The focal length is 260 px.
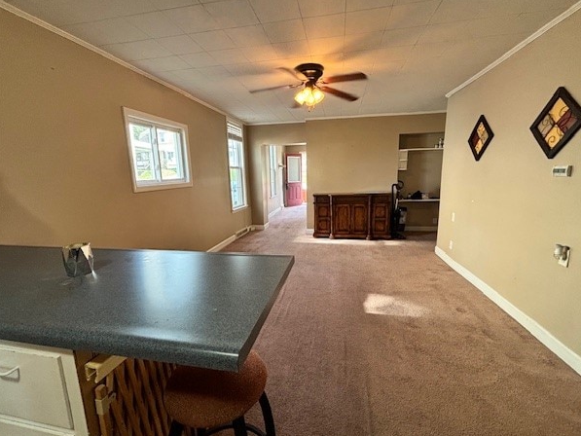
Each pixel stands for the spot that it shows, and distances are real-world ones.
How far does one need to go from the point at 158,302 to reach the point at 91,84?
2361 millimetres

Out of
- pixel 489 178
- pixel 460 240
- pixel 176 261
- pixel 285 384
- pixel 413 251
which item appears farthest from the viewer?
pixel 413 251

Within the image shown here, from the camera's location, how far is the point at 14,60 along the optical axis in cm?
169

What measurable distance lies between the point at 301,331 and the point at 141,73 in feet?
10.0

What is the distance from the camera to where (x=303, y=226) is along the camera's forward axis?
257 inches

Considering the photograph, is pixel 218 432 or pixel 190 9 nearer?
pixel 218 432

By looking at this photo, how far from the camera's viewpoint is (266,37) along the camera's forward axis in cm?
211

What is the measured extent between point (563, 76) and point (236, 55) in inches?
100

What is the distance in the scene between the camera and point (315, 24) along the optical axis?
1.95 m

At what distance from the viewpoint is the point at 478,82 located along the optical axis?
303 cm

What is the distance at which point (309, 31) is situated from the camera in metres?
2.04

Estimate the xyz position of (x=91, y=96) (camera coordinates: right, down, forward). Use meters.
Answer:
(-1.71, -1.05, 2.23)

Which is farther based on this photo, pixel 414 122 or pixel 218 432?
pixel 414 122

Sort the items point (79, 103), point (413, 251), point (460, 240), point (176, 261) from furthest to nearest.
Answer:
point (413, 251)
point (460, 240)
point (79, 103)
point (176, 261)

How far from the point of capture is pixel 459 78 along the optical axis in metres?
3.18

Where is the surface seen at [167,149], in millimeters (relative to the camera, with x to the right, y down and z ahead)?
(-1641, -920, 3485)

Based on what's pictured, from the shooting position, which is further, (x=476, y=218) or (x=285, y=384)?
(x=476, y=218)

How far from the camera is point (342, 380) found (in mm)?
1719

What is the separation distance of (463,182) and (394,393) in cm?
282

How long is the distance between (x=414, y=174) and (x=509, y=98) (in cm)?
328

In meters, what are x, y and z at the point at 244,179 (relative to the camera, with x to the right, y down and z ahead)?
(-1.04, -0.88, 5.96)

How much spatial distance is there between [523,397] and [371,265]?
2.24 metres

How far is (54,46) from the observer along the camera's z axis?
1919 mm
